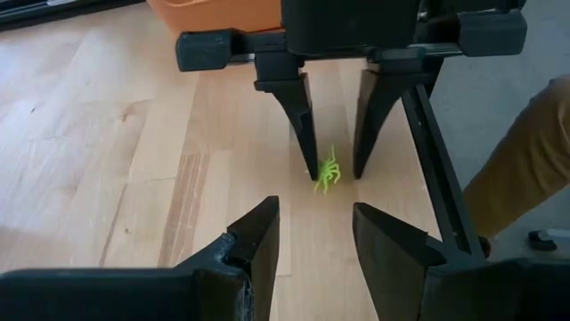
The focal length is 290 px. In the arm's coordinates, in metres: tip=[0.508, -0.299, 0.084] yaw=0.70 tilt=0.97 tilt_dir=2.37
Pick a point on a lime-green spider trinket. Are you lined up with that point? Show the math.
Lime-green spider trinket: at (327, 171)
Going straight down, the gripper lands at: (323, 271)
Error right in the image: about 0.008 m
Error up in the image: about 0.068 m
Image right, in the arm's axes = (cos(yaw), sin(yaw)) = (cos(0.70), sin(0.70)) = (0.765, 0.644)
Image up, in the arm's axes = (-sin(yaw), cos(yaw)) = (-0.644, 0.765)
Move = error right * image right + error up * image up = 0.008 * (0.765, 0.644) + 0.068 * (-0.644, 0.765) = (-0.038, 0.057) m
New position = tip + move = (0.508, -0.299) + (-0.038, 0.057) = (0.470, -0.242) m
Distance to move = sqrt((-0.038)^2 + 0.057^2) = 0.069 m
Lined up (within 0.02 m)? 0.069 >= 0.02, so no
